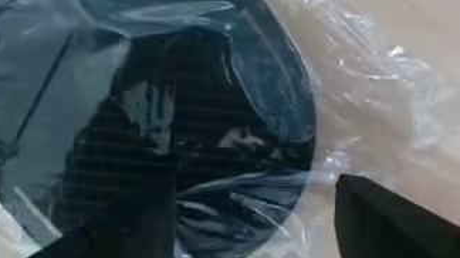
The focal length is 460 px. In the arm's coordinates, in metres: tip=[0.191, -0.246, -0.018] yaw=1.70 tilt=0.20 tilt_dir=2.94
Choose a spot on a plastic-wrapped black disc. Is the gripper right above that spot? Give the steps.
Plastic-wrapped black disc: at (114, 77)
Where the gripper would land: (255, 188)
Error right in the image ≈ -0.031 m
Error up in the image ≈ 0.027 m
Image right, in the arm's axes = (cos(yaw), sin(yaw)) = (cos(1.70), sin(1.70)) = (-0.129, 0.992)
Image up, in the arm's axes = (-sin(yaw), cos(yaw)) = (-0.992, -0.129)
Move = error right × image right + error up × image up = -0.031 × (-0.129, 0.992) + 0.027 × (-0.992, -0.129) = (-0.023, -0.034) m
Target = tip + move = (0.191, -0.246) + (-0.023, -0.034) = (0.168, -0.280) m
Distance to move = √((-0.023)² + (-0.034)²) = 0.041 m
Lined up (within 0.02 m)? 0.041 ≥ 0.02, so no
